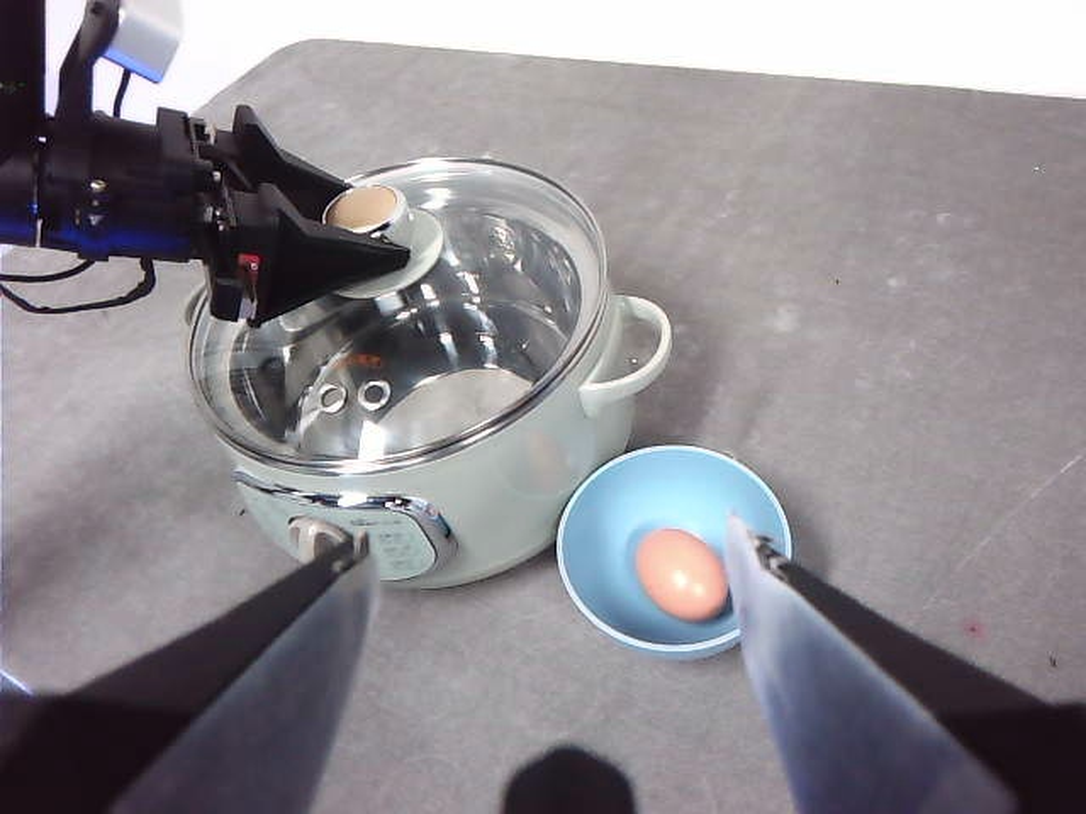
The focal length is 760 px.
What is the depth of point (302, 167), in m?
0.394
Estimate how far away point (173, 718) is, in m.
0.072
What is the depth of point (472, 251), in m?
0.497
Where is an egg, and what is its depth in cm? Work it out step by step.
Location: (681, 572)
Endpoints: (644, 537), (720, 613)
Size in the image = √((720 − 644)² + (613 − 537)²) = 107 px
True size ≈ 5.6 cm
Distance from the camera = focal length × true size / size in the image = 760 × 5.6 / 107 = 39.8 cm
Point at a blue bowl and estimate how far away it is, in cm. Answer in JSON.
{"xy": [657, 487], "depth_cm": 43.8}
